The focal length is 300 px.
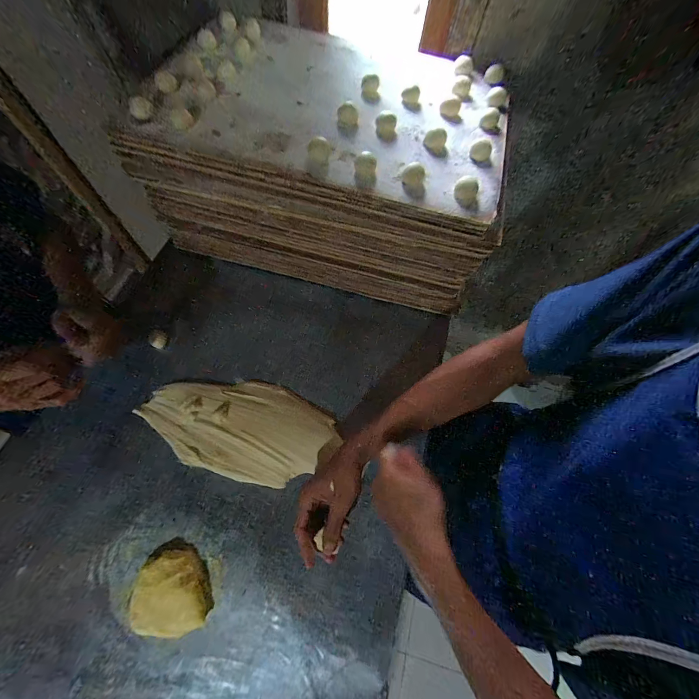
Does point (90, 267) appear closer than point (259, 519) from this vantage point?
No

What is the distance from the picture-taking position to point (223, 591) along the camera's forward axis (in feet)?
1.314

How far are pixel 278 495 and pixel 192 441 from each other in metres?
0.161

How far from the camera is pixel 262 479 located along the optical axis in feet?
1.503

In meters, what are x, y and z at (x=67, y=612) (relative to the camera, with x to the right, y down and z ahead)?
(-0.366, 0.342, 0.385)

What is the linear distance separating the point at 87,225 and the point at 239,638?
2.167 feet

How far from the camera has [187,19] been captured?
539 mm

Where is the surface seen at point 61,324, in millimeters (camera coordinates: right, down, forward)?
(-473, -41, 489)

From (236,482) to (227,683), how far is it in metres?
0.230

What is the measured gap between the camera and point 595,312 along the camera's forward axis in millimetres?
320

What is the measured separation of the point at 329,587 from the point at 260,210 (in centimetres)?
58.7

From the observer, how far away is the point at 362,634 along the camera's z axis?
390 millimetres

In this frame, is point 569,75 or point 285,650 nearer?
point 285,650

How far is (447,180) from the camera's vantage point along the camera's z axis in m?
0.449

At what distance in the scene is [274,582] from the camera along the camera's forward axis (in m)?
0.409

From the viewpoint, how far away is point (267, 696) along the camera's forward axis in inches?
14.36

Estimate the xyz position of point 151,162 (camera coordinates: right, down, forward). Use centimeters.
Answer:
(-32.1, -30.2, 48.0)

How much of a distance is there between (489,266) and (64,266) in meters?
0.704

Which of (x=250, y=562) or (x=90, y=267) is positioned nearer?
(x=250, y=562)

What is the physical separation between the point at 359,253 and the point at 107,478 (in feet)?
1.768

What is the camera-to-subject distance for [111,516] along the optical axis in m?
0.431
